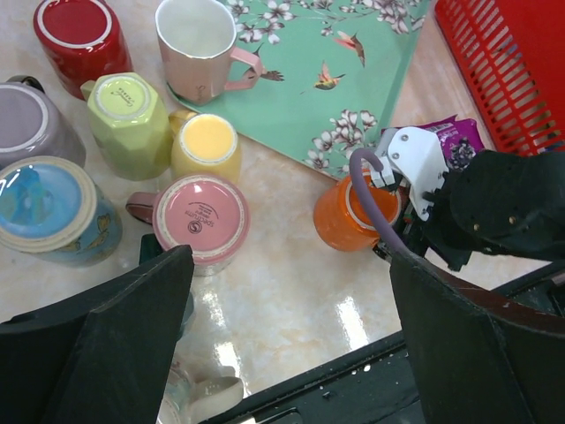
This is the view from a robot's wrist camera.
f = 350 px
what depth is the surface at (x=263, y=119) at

18.7 inches.

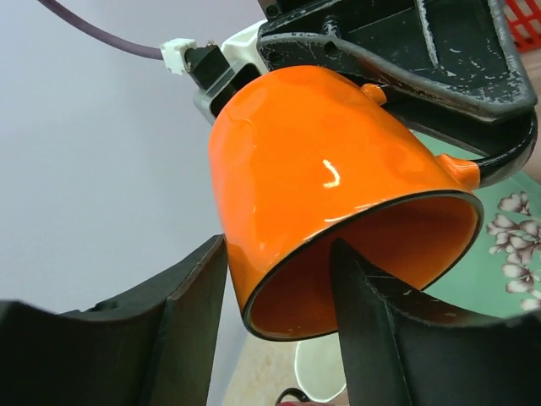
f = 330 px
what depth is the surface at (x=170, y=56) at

8.1 inches.

